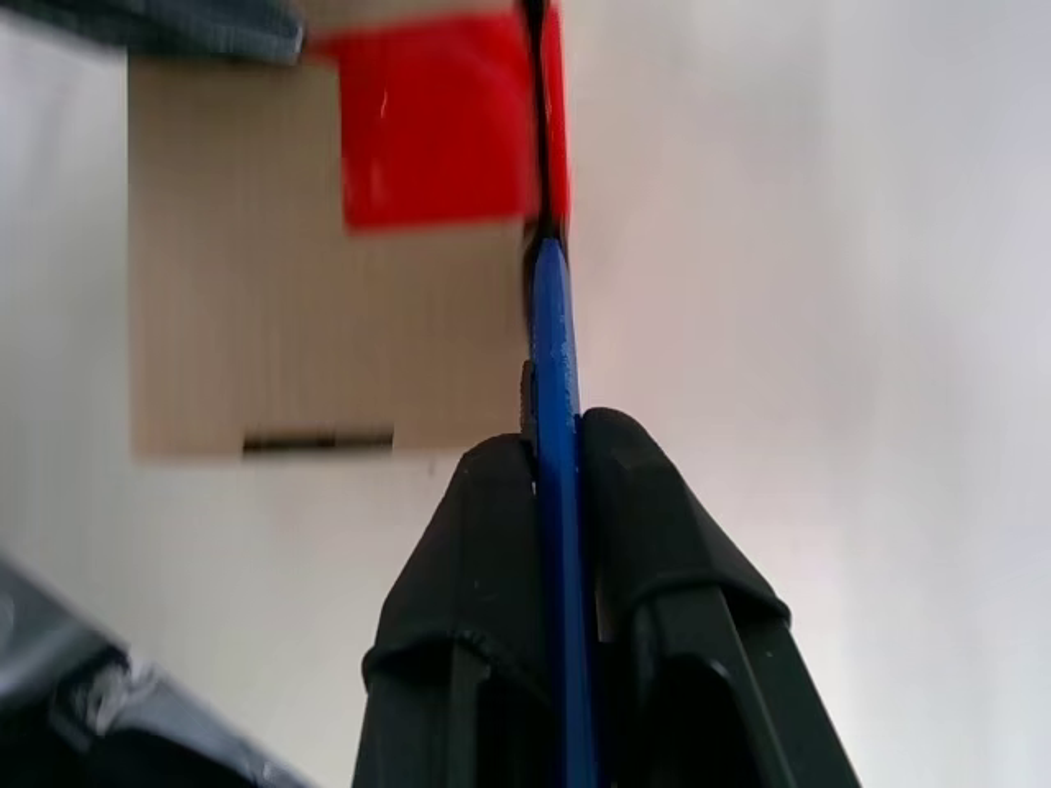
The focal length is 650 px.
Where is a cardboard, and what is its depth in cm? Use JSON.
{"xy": [286, 329], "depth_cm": 12.0}
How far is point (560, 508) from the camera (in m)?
0.07
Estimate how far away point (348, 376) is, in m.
0.12
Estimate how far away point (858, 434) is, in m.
0.18
